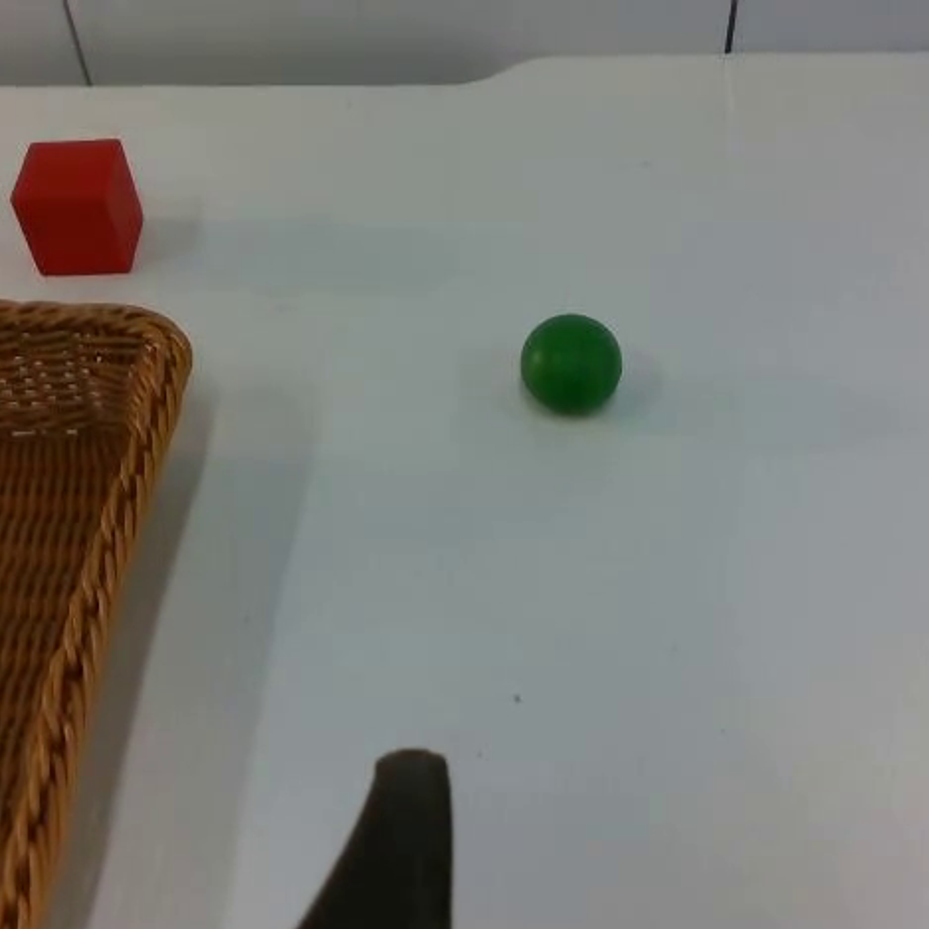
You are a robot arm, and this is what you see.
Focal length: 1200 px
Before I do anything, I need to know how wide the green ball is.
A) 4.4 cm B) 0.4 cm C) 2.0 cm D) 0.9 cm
A)
